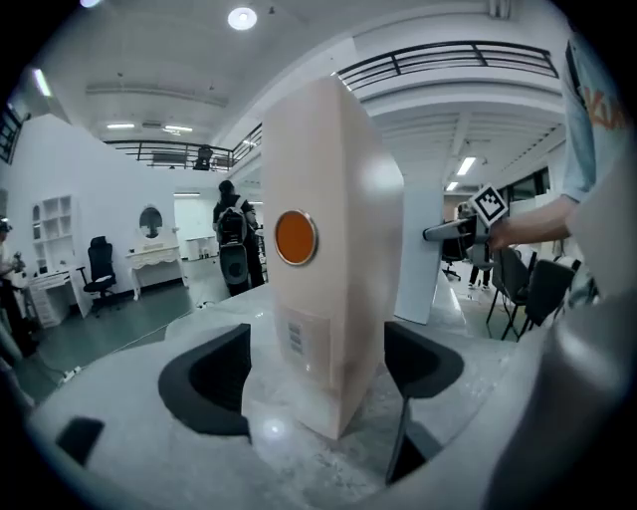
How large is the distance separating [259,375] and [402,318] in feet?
1.152

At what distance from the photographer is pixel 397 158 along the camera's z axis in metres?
3.181

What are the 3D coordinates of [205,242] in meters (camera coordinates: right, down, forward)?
(-3.899, -0.268, 4.470)

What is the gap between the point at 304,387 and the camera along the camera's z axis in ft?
0.601

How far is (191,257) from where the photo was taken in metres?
4.118

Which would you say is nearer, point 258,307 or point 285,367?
point 285,367

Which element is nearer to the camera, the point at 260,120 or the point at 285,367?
the point at 285,367

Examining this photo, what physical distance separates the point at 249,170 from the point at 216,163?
1.908 meters

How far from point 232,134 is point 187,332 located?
23.792ft

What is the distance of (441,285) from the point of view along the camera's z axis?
1.600 feet

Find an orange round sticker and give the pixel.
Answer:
[297, 237]

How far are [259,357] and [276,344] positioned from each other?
0.046m

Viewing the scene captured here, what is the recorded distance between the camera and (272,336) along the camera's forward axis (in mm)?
305

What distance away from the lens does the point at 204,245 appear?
174.62 inches

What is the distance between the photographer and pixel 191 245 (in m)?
4.108

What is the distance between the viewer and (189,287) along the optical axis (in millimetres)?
2120

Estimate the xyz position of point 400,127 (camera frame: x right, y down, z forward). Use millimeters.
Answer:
(1469, -2212, 2036)
